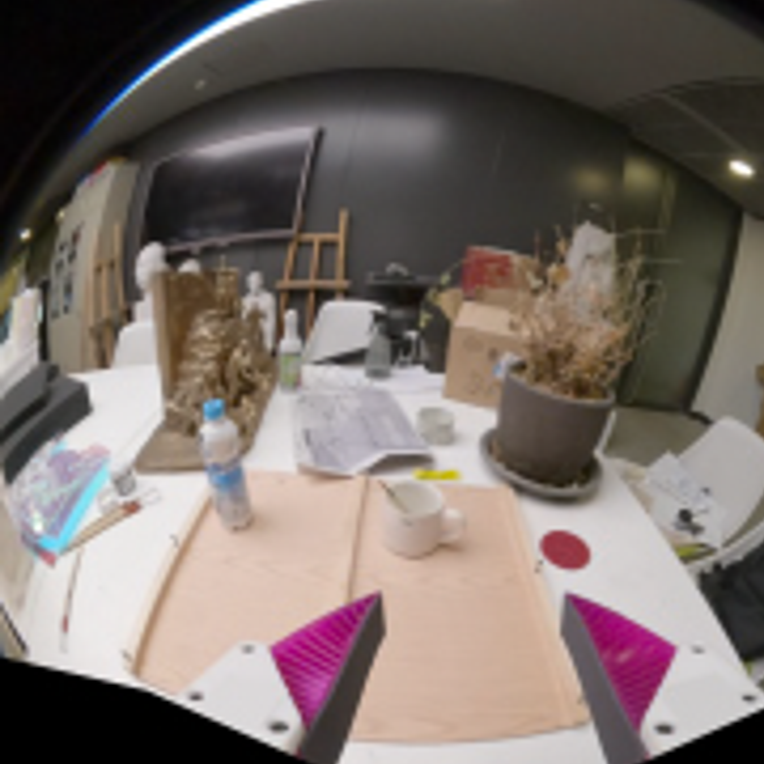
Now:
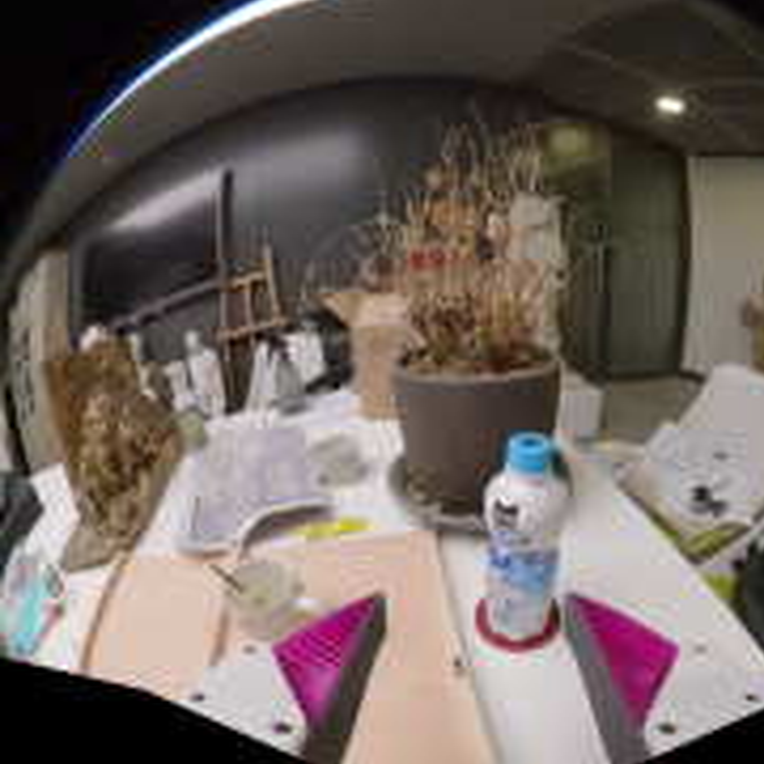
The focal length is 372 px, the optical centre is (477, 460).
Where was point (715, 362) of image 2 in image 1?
[721, 412]
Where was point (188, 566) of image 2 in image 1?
[309, 483]
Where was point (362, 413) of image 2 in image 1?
[442, 392]
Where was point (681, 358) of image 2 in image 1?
[693, 400]
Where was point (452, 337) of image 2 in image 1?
[551, 364]
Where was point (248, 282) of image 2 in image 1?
[319, 239]
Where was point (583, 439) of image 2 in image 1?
hidden
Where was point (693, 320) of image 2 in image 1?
[713, 367]
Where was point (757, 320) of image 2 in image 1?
out of view
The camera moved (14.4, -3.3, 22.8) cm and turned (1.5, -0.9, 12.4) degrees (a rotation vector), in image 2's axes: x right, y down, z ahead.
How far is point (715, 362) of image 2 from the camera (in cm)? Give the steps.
In image 1: (721, 412)
Lens distortion: too large to triangulate
Estimated depth ≈ 316.6 cm
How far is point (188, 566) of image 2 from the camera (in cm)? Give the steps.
In image 1: (309, 483)
Lens distortion: too large to triangulate
Estimated depth ≈ 39.4 cm
